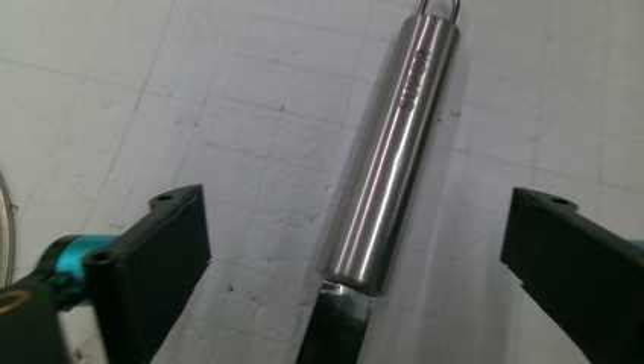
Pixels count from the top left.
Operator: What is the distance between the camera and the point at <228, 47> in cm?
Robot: 13.3
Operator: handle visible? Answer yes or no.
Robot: yes
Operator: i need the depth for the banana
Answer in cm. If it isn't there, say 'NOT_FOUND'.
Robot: NOT_FOUND
